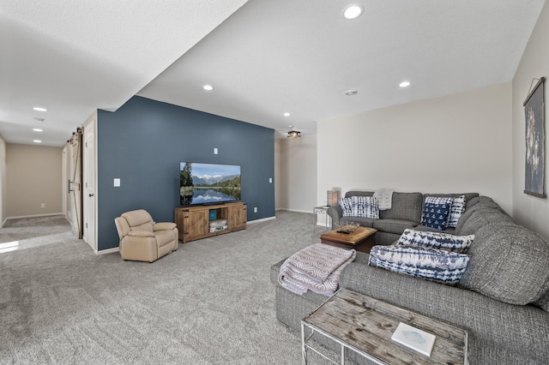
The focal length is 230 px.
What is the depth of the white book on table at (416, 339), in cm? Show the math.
Opposite edges: (394, 331), (433, 347)
True size ≈ 17.0 cm
Apparent size = sqrt((433 - 394)^2 + (347 - 331)^2) = 42 px
Depth = focal length * true size / apparent size = 230 * 17.0 / 42 = 93.1 cm
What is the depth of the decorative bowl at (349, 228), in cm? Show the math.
Opposite edges: (335, 229), (358, 227)
True size ≈ 30.9 cm
Apparent size = sqrt((358 - 335)^2 + (229 - 227)^2) = 23 px
Depth = focal length * true size / apparent size = 230 * 30.9 / 23 = 309.0 cm
